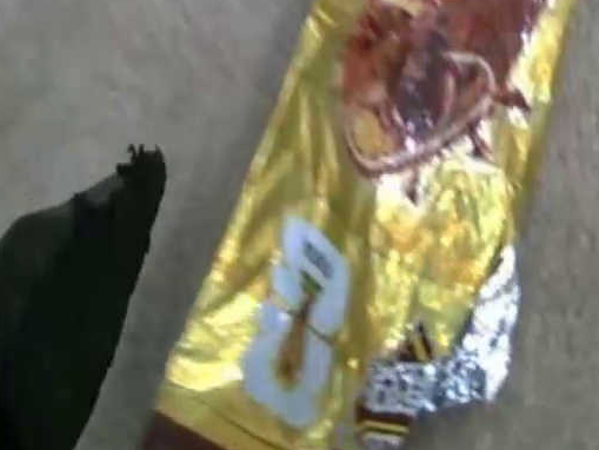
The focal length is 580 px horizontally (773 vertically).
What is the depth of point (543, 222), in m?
0.163
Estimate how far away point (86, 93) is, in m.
0.151
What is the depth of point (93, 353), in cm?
9.4
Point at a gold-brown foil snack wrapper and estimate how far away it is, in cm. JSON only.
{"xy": [354, 311], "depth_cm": 13.3}
